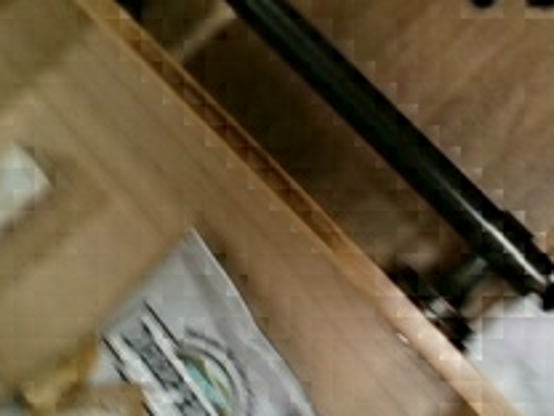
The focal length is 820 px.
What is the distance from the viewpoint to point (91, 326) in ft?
1.453

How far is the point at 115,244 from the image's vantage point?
44.5 cm

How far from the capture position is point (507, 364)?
43.8cm

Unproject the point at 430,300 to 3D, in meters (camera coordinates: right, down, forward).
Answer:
(0.065, 0.039, 0.347)

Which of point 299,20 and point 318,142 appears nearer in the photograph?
point 299,20

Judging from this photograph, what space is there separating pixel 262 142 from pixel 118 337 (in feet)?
0.417

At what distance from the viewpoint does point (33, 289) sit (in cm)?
45.0

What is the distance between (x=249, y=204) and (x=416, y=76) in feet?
0.375

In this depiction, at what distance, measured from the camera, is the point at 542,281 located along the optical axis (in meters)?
0.357

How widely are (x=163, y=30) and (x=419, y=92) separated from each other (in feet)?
0.479

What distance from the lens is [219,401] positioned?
1.312ft

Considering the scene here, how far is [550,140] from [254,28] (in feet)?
0.550

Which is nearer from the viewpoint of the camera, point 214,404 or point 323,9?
point 214,404

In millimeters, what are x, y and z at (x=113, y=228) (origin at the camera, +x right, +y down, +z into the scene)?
(-86, 11, 446)

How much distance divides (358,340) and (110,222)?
145mm

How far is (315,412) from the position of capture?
0.422 m

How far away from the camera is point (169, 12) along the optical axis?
465mm

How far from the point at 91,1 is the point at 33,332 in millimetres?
181

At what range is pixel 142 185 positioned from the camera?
44.6cm

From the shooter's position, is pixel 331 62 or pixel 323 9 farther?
pixel 323 9

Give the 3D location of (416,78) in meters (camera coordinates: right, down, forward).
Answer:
(0.076, -0.070, 0.442)
